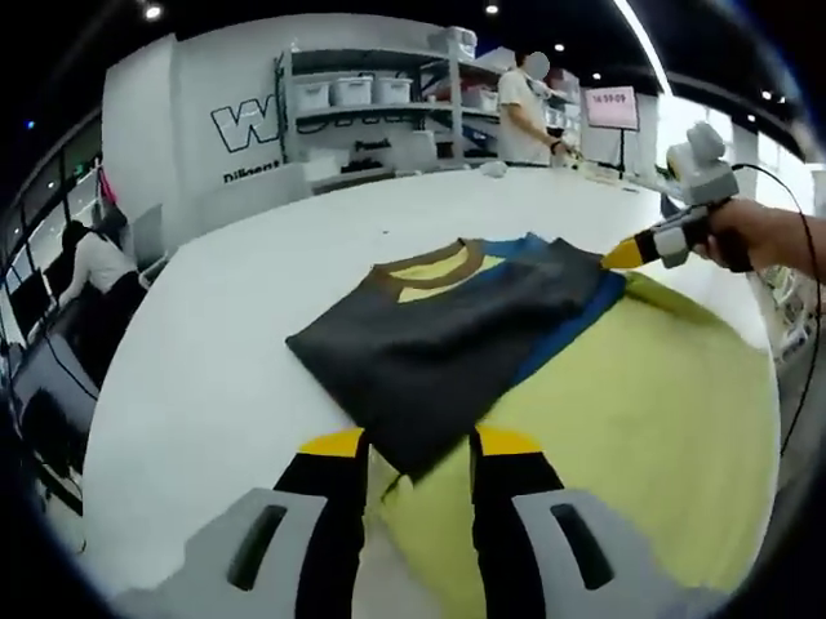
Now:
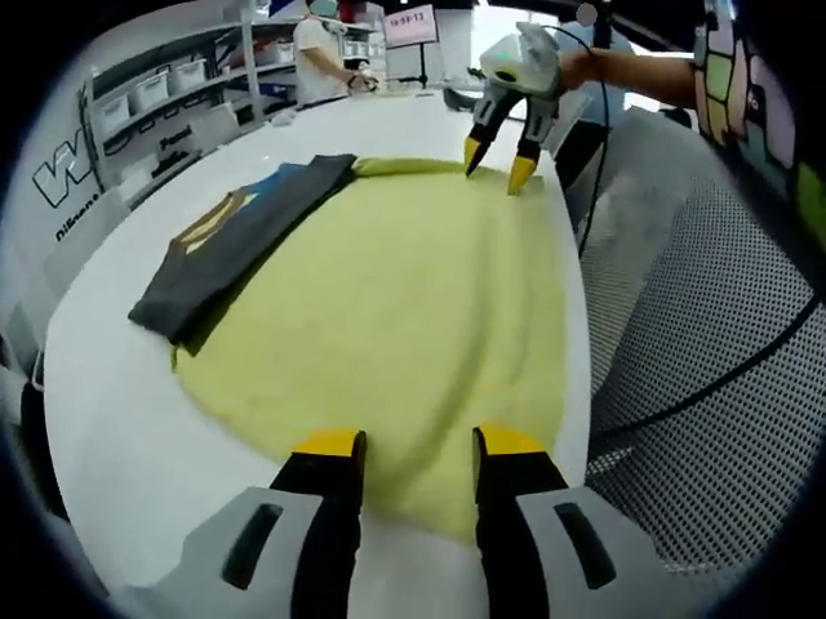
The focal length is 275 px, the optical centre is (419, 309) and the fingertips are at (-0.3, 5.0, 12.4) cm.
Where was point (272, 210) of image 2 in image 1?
[525, 295]
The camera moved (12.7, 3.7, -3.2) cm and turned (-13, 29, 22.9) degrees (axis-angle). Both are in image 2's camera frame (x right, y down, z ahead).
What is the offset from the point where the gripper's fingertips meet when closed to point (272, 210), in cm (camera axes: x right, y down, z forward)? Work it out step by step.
Match in image 1: (525, 295)
Lens distortion: too large to triangulate
Depth ≈ 25.8 cm
Right of the camera ≈ -16.2 cm
Down from the camera ≈ -10.9 cm
Offset = (right, down, depth) − fingertips = (-16.2, -10.9, 25.8) − (-0.3, 5.0, 12.4) = (-15.9, -15.9, 13.4) cm
If I closed now, would that point be between the fingertips? no
